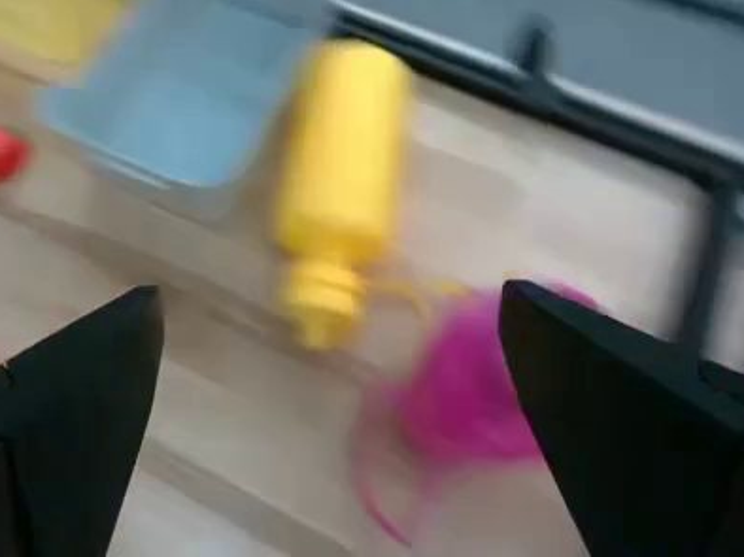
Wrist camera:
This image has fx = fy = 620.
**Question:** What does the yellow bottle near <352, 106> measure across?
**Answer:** Approximately 2.6 inches

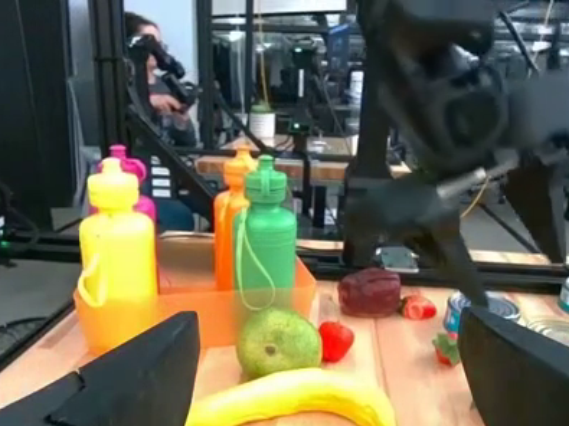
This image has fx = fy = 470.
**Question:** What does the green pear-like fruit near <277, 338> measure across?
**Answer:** Approximately 3.0 inches

